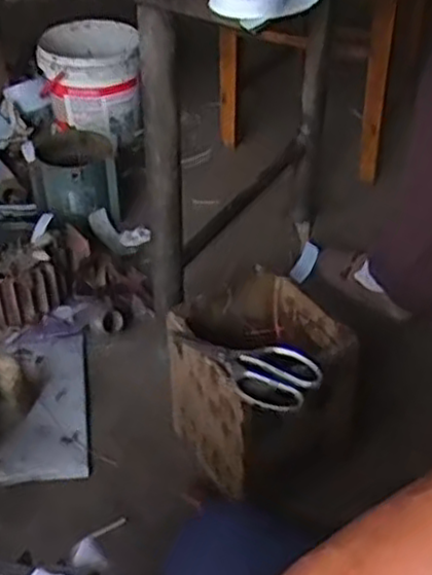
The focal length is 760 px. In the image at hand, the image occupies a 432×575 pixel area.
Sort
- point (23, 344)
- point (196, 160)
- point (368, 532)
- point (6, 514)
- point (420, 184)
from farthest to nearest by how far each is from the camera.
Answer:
point (196, 160) > point (420, 184) > point (23, 344) > point (6, 514) > point (368, 532)

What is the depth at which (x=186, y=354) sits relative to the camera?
1003 mm

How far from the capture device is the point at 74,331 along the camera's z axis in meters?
1.342

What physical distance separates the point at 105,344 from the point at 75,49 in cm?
102.2

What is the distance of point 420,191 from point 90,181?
69.5 cm

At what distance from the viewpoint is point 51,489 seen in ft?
3.599

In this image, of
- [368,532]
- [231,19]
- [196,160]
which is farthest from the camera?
[196,160]

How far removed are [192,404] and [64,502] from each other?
223 millimetres

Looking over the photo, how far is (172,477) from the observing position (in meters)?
1.125

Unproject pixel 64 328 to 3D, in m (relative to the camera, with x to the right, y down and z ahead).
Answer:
(-0.266, 0.071, 1.348)

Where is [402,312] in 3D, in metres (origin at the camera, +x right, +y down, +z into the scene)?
(0.312, 0.041, 1.271)

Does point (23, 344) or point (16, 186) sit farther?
point (16, 186)

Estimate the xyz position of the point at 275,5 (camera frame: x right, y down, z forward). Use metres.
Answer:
(0.062, -0.296, 0.784)

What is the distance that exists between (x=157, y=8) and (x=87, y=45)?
1.227 meters

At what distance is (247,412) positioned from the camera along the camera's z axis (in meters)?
0.899

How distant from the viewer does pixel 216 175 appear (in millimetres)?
1904

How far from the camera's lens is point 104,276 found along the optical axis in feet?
4.669

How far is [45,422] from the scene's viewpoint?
120.4 centimetres

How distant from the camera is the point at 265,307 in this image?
1.136m

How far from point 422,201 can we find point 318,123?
34.9 centimetres

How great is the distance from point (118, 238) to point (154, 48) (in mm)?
709

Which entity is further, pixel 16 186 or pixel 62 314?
pixel 16 186

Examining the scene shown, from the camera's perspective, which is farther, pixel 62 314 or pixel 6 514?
pixel 62 314
